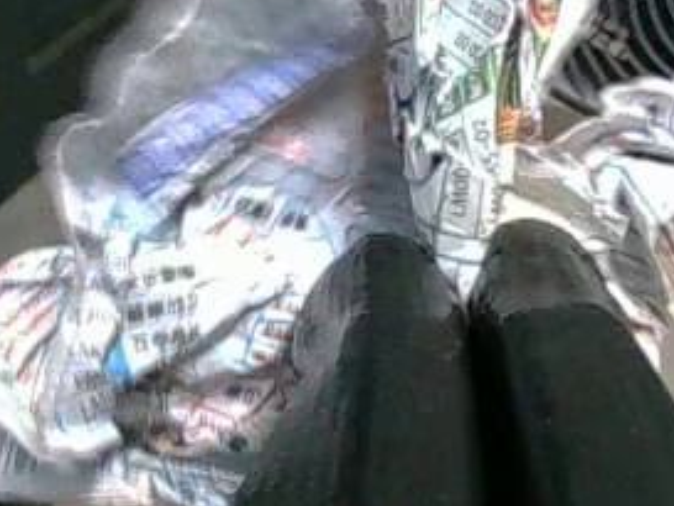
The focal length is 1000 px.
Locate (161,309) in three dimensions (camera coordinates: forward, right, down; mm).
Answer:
(115, -20, 6)

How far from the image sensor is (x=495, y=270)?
87 mm

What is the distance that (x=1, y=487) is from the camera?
0.406ft

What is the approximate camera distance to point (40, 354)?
0.12 m

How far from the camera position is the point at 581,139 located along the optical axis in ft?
0.40

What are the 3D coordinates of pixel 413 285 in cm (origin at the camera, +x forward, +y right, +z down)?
(7.9, 0.6, 0.3)

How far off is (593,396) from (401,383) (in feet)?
0.04

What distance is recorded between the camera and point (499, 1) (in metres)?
0.09

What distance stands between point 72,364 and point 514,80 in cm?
5.9

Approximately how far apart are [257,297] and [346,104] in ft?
0.08

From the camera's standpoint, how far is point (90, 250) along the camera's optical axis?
120mm

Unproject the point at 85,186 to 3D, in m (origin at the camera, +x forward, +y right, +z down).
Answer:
(0.122, -0.030, -0.008)

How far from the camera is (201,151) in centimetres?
11.9

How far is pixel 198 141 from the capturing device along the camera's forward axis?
4.70 inches

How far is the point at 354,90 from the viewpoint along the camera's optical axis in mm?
113

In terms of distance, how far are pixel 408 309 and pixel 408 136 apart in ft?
0.08
